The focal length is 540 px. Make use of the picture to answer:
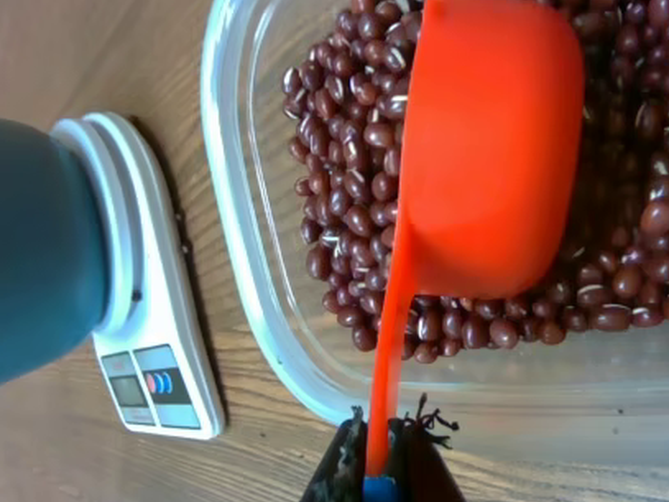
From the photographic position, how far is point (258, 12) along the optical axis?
0.438 ft

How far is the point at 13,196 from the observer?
289 mm

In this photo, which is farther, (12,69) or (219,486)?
(12,69)

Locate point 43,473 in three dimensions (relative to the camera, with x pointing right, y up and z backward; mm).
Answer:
(-399, -308, -783)

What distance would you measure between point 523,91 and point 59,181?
286mm

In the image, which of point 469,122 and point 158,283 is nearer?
point 469,122

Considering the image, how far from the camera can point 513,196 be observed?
93 millimetres

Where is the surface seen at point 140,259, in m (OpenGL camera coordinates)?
(-0.114, -0.005, -0.332)

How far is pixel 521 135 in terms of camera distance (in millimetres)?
91

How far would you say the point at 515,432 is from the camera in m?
0.17

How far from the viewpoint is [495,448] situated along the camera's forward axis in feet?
0.59

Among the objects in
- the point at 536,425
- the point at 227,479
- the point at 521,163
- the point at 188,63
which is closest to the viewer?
the point at 521,163

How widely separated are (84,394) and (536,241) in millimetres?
570

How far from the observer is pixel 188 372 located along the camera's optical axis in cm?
32.1

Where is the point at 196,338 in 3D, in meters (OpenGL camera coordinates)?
(-0.080, -0.052, -0.328)

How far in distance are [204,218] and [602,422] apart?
0.783 feet

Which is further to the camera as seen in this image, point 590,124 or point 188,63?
point 188,63

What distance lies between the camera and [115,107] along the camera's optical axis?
39.7 cm

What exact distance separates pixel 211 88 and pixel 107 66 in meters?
0.30

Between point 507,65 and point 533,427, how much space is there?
12.1cm

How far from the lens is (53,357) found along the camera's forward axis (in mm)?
334

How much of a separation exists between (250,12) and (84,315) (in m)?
0.25

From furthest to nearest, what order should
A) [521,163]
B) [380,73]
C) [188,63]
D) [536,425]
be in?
[188,63] → [536,425] → [380,73] → [521,163]
